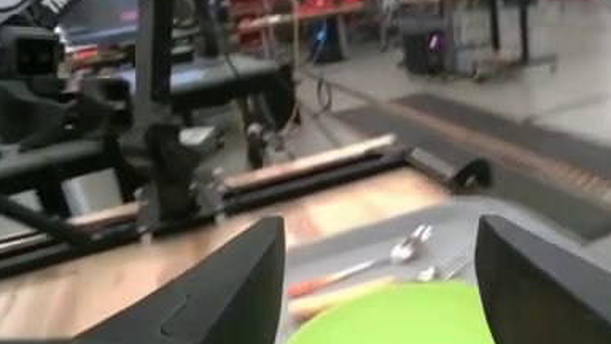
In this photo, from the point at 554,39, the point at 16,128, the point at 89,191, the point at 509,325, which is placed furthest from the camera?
the point at 554,39

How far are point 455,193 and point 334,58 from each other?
16.047 ft

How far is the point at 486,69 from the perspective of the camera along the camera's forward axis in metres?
5.406

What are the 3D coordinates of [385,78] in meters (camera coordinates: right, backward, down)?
(0.900, -5.673, -1.037)

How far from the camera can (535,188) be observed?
9.874ft

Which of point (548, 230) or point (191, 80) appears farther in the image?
point (191, 80)

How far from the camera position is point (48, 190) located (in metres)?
1.130

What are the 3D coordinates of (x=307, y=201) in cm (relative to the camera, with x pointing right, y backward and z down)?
(0.5, -83.9, 4.7)

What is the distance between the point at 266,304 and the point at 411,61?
5.665 meters

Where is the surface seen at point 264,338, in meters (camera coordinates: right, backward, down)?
(-0.007, -0.095, 0.030)

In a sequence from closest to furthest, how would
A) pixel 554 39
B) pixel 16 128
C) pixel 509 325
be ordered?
1. pixel 509 325
2. pixel 16 128
3. pixel 554 39

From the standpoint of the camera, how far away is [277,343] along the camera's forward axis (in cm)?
50.0

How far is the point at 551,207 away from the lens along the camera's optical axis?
2.755m

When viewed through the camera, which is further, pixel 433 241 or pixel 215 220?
pixel 215 220

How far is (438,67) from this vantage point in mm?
5497

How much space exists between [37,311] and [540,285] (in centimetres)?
68.7

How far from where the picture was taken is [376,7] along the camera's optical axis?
536.4cm

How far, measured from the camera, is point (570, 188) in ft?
9.613

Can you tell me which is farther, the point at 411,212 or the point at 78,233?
the point at 78,233

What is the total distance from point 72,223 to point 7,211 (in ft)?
0.283

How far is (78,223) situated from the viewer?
83.7 centimetres

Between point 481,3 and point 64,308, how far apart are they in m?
5.476
